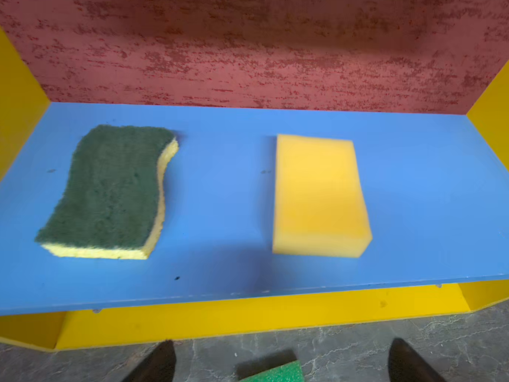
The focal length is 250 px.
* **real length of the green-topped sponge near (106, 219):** 108 millimetres.
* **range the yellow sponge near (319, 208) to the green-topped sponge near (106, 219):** 150 millimetres.
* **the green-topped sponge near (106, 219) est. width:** 71 millimetres.
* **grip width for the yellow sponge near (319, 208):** 69 millimetres.
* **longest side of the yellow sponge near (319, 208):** 98 millimetres.
